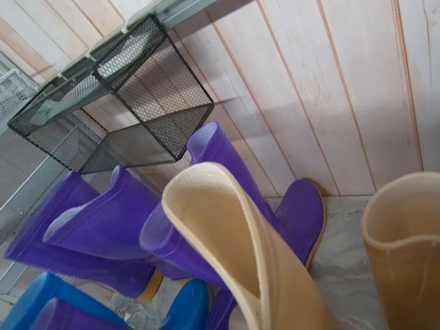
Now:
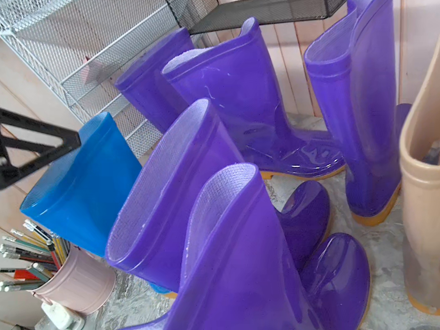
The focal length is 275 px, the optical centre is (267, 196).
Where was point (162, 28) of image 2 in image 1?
[52, 175]
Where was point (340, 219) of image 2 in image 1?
hidden
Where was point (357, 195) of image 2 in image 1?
hidden
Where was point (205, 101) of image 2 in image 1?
[54, 299]
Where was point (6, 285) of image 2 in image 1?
out of view
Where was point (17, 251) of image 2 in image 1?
out of view
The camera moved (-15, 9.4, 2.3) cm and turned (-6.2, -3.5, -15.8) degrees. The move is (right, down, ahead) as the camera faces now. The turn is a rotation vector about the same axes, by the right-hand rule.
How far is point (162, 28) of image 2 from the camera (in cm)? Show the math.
Same point in image 1: (52, 175)
Lens distortion: small, but non-square pixels can throw off triangulation
Depth ≈ 53.2 cm
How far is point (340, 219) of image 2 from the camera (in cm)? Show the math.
Same point in image 1: hidden, so can't triangulate
Depth ≈ 46.6 cm
